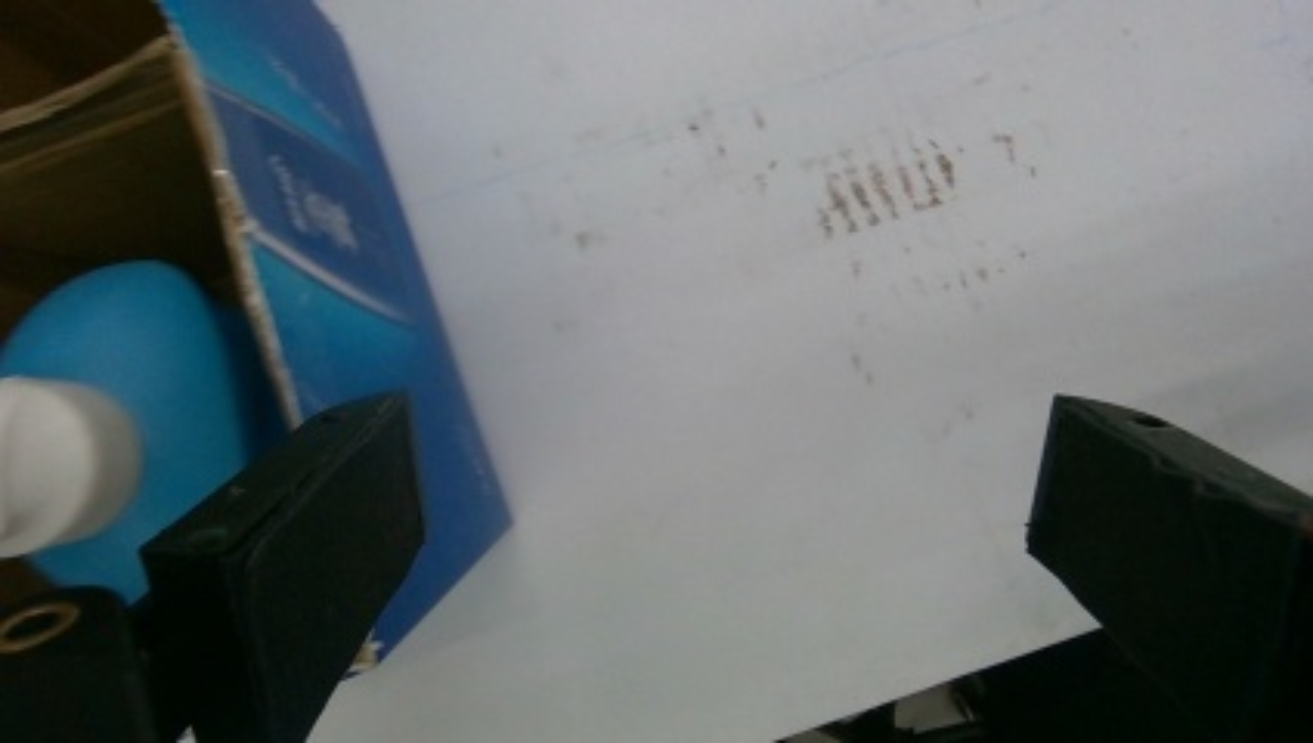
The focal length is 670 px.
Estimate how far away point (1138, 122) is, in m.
0.332
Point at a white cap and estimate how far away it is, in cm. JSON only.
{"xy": [54, 465], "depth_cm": 12.1}
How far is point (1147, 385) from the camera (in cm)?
33.1
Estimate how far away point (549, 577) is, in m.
0.318
